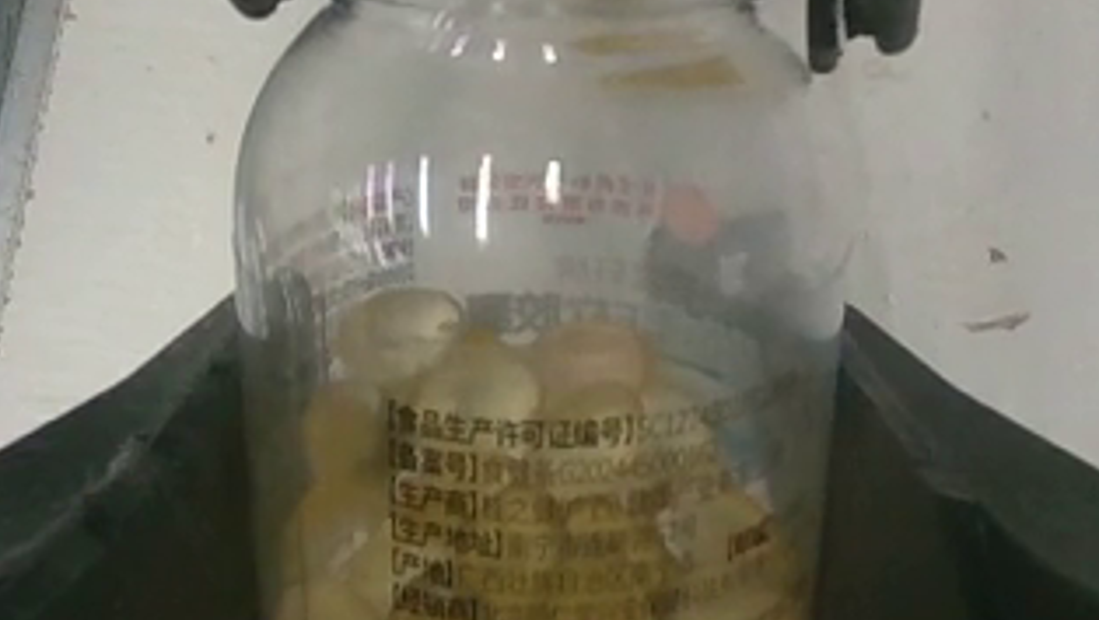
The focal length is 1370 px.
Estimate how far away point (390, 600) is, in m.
0.101
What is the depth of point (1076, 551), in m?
0.077
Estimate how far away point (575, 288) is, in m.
0.092
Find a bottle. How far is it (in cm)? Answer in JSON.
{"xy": [544, 236], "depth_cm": 9.1}
